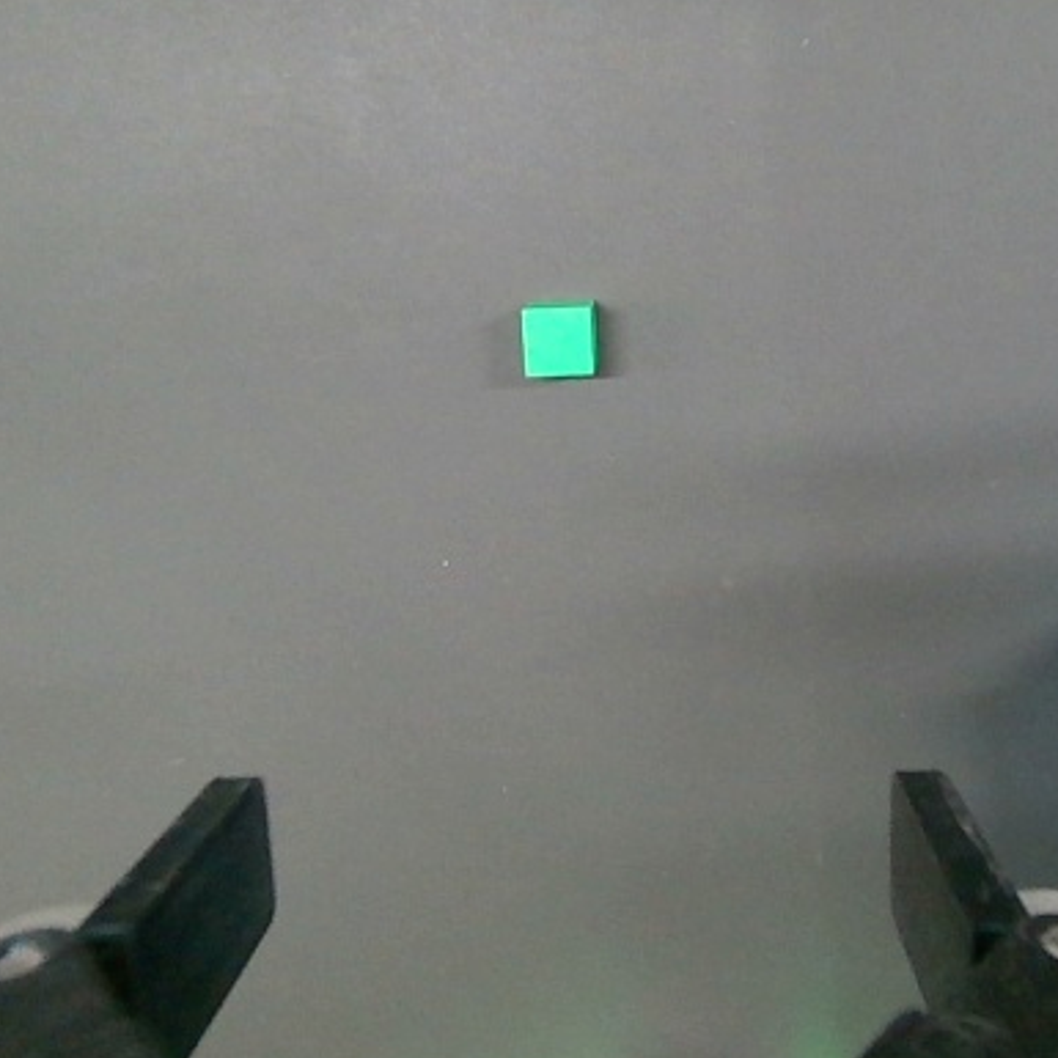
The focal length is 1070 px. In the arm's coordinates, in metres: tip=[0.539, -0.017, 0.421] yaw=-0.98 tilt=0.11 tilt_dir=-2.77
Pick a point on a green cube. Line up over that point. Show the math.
Green cube: at (559, 339)
Going straight down, the gripper lands at: (650, 409)
Offset right in the image ≈ -0.044 m
Offset up in the image ≈ 0.042 m
Image right, in the arm's axes = (cos(yaw), sin(yaw)) = (cos(-0.98), sin(-0.98)) = (0.557, -0.830)
Image up, in the arm's axes = (-sin(yaw), cos(yaw)) = (0.830, 0.557)
Move = offset right × image right + offset up × image up = -0.044 × (0.557, -0.830) + 0.042 × (0.830, 0.557) = (0.010, 0.060) m
New position = tip + move = (0.539, -0.017) + (0.010, 0.060) = (0.549, 0.043) m
Length of the move = √(0.010² + 0.060²) = 0.061 m
Lined up before the move (within 0.02 m)? 0.061 ≥ 0.02, so no
